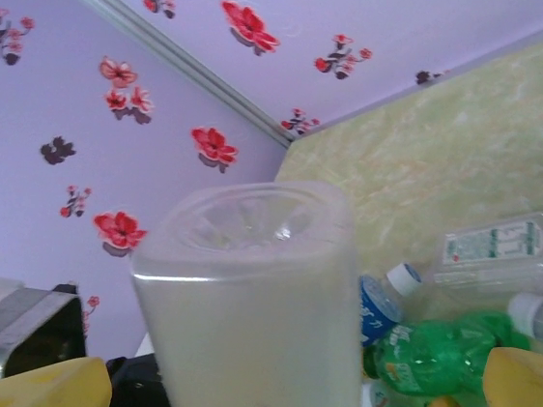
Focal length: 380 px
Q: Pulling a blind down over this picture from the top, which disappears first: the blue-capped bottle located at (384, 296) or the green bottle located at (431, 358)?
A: the blue-capped bottle
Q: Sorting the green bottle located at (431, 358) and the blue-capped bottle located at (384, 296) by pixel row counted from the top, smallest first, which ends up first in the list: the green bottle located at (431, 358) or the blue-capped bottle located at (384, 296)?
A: the blue-capped bottle
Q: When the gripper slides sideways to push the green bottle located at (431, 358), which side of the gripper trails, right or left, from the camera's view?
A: left
